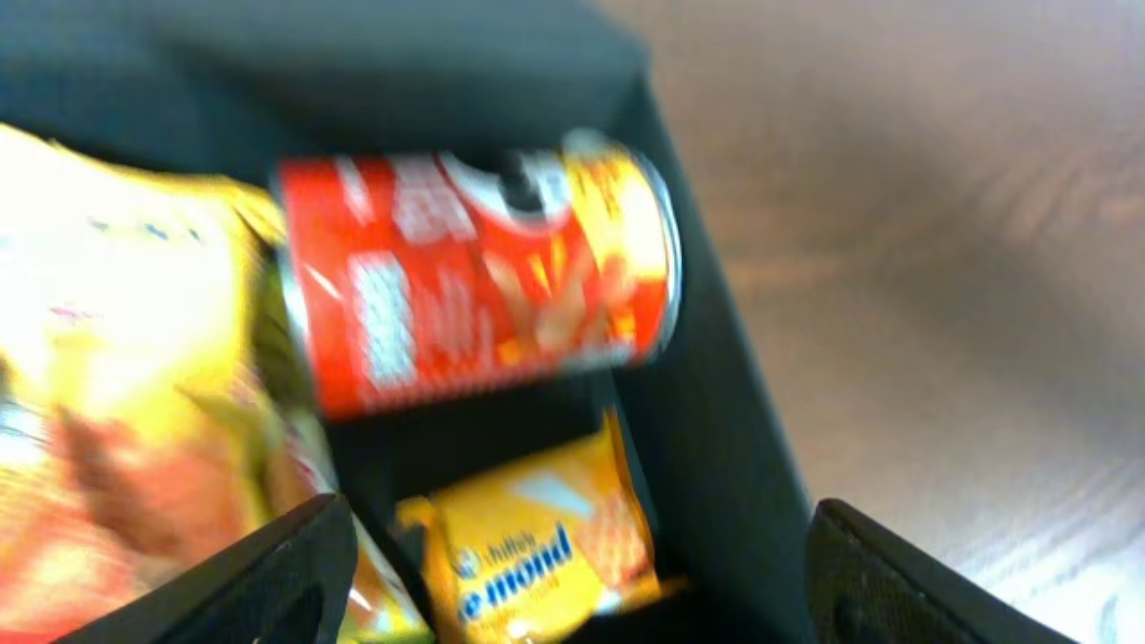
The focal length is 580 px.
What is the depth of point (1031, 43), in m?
0.46
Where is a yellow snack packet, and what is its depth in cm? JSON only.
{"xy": [539, 537], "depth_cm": 16.2}
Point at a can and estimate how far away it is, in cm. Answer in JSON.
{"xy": [483, 269], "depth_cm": 14.2}
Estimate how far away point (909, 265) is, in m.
0.31
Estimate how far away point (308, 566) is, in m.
0.08
